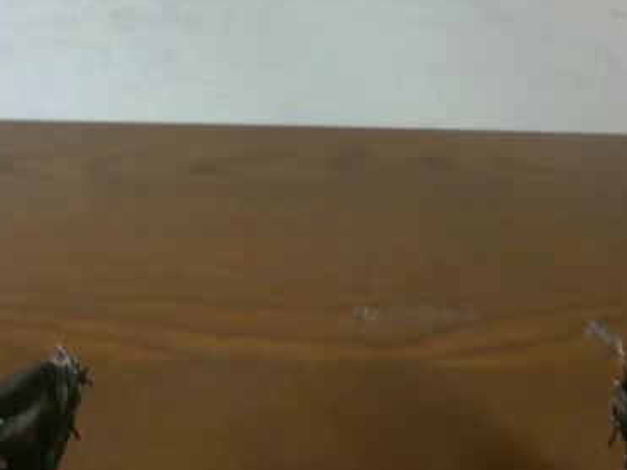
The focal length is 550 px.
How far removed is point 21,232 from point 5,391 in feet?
1.298

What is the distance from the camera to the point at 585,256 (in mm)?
401

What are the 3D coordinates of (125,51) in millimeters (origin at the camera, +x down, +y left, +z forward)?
(-191, 194, 570)

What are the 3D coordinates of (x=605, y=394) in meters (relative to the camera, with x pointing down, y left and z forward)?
(0.088, -0.161, 0.297)

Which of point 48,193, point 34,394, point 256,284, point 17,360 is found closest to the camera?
point 34,394

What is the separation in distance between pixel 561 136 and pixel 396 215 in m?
0.254

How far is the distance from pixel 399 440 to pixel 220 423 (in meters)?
0.092

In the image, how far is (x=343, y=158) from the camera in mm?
537

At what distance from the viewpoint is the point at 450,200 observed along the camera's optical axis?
46.8cm

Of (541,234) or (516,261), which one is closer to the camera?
(516,261)

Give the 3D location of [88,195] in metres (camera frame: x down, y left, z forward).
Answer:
(-0.035, 0.194, 0.480)

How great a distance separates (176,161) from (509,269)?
1.056ft

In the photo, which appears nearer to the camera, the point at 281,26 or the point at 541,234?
the point at 541,234

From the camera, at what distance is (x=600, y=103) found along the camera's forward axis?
1.863ft

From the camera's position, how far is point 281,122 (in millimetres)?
601

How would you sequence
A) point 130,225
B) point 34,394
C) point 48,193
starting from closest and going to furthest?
1. point 34,394
2. point 130,225
3. point 48,193

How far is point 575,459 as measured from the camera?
0.266m

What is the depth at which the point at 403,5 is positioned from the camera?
528 millimetres

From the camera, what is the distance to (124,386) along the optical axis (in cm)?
30.7

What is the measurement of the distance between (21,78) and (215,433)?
19.22 inches

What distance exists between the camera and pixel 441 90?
1.874 ft

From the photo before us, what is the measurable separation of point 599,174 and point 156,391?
431 millimetres

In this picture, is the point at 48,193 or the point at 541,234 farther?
the point at 48,193
